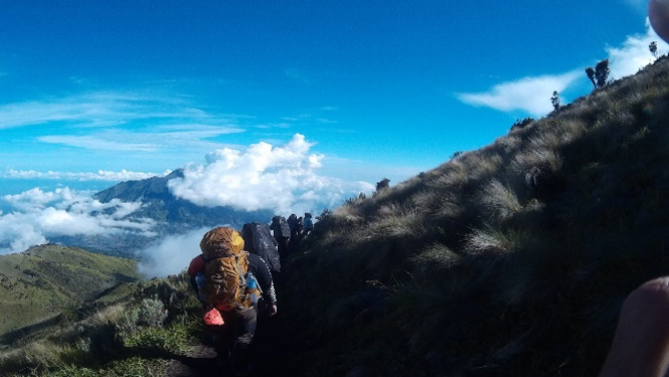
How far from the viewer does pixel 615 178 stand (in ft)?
23.3

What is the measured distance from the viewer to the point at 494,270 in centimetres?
580

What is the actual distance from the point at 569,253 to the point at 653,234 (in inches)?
33.4

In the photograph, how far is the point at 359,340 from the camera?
6.66 meters

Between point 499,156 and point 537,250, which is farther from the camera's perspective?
point 499,156

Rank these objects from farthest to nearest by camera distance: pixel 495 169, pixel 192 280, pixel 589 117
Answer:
pixel 589 117, pixel 495 169, pixel 192 280

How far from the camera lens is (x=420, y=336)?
5512mm

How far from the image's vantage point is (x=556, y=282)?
4910 millimetres

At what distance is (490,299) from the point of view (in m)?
5.39

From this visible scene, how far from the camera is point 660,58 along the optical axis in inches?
1049

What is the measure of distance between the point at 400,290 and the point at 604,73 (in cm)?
4535

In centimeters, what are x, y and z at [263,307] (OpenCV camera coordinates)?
(-127, 212, 777)

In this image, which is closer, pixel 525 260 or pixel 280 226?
pixel 525 260

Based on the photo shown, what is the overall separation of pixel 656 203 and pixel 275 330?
677cm

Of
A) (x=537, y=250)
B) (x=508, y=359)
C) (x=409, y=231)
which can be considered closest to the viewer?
(x=508, y=359)

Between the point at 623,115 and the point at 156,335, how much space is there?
453 inches

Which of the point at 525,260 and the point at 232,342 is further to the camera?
the point at 232,342

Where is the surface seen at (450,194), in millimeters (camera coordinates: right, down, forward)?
(2830, 135, 10688)

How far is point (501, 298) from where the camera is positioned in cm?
516

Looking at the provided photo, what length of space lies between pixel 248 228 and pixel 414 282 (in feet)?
24.4

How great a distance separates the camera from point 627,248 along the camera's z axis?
4.71 m

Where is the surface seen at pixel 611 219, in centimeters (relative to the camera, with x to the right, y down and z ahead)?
(382, 42, 604)

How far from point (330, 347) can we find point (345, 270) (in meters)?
2.42
